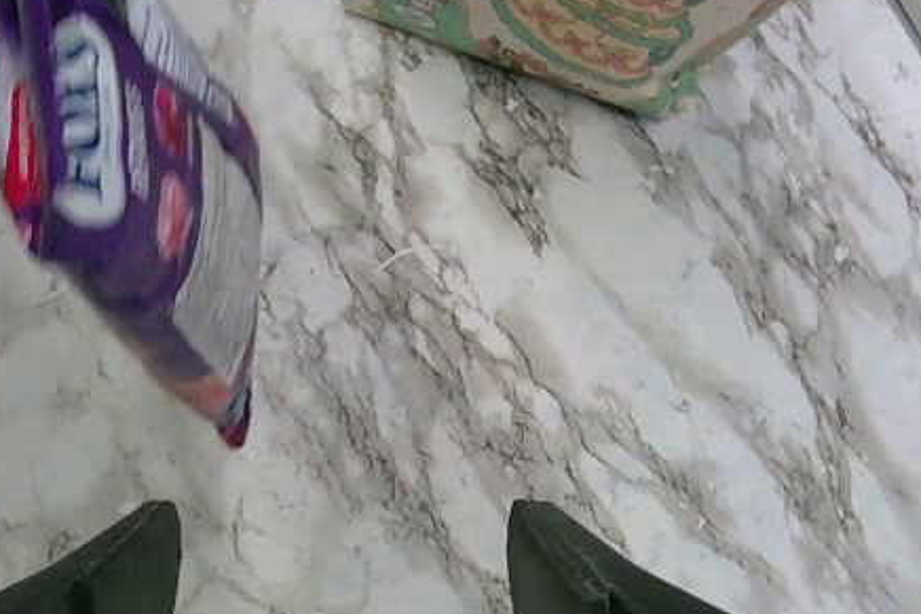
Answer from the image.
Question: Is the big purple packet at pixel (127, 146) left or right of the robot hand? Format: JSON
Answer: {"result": "left"}

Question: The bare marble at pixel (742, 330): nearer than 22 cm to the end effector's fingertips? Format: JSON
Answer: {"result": false}

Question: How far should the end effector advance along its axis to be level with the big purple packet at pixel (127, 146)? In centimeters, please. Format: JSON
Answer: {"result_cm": 5.9}

